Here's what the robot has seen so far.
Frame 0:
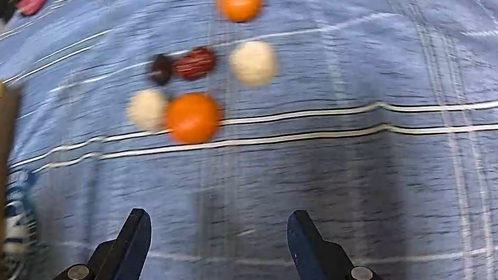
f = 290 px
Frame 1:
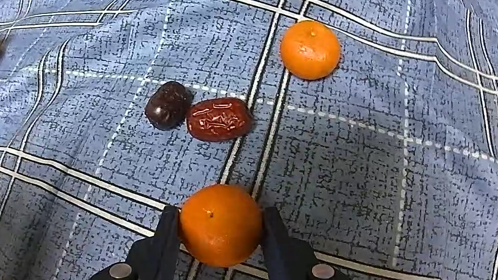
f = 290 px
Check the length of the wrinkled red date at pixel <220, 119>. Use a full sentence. A ruler laid along the wrinkled red date at pixel <220, 119> would read about 3.2 cm.
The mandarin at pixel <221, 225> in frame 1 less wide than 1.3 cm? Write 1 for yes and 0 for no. 0
